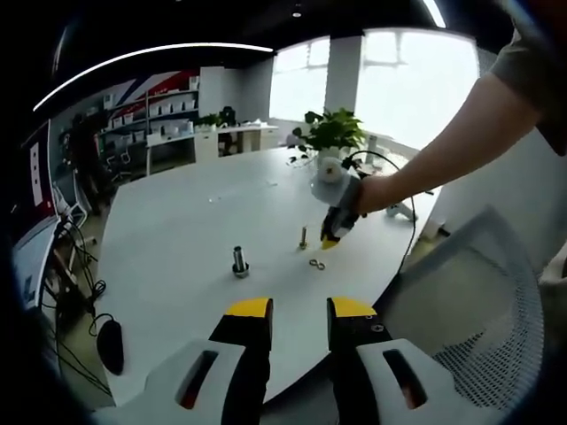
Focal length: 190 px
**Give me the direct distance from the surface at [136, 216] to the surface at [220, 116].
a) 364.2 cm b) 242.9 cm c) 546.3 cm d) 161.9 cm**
a

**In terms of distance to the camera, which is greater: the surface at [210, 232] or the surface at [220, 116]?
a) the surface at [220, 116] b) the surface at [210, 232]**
a

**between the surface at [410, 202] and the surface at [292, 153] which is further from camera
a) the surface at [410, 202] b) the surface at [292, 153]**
b

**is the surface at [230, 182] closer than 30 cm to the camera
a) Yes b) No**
b

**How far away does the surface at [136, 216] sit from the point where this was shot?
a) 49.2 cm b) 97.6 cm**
a

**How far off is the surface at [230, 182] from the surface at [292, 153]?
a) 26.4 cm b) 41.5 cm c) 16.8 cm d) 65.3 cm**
d

